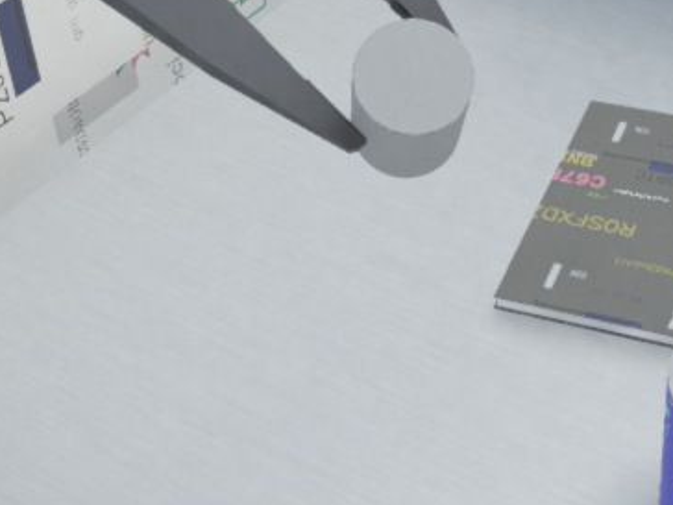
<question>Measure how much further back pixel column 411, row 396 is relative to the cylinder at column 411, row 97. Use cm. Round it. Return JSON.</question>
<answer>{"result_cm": 42}</answer>
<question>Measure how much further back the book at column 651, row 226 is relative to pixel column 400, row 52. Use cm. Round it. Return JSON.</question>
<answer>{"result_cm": 49}</answer>
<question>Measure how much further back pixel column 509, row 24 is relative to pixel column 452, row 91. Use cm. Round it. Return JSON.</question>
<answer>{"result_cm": 68}</answer>
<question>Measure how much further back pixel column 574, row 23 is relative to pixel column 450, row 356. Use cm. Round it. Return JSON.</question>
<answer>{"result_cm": 24}</answer>
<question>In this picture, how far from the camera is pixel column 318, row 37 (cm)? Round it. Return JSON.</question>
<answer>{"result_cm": 112}</answer>
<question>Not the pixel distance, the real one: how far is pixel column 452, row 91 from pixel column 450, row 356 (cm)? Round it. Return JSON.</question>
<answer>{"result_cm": 45}</answer>
